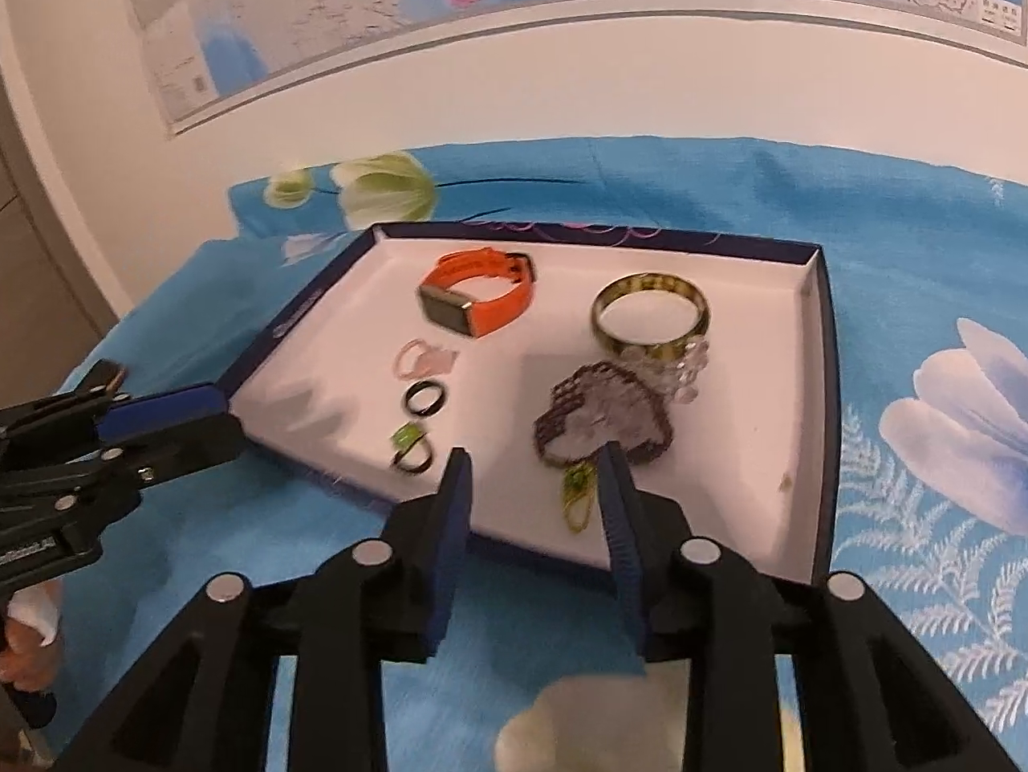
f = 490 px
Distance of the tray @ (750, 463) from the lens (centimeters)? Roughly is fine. The estimated depth of the tray @ (750, 463) from the camera is 18 cm.
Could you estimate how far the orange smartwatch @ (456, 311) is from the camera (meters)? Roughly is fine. Seen from the camera, the orange smartwatch @ (456, 311) lies at a depth of 0.26 m.
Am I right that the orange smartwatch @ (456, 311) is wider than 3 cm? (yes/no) Yes
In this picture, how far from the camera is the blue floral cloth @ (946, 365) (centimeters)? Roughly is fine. Measured from the camera, the blue floral cloth @ (946, 365) is 18 cm away.
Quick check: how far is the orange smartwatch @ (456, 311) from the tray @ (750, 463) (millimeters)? In the real scene, the orange smartwatch @ (456, 311) and the tray @ (750, 463) are separated by 165 mm, point to point.
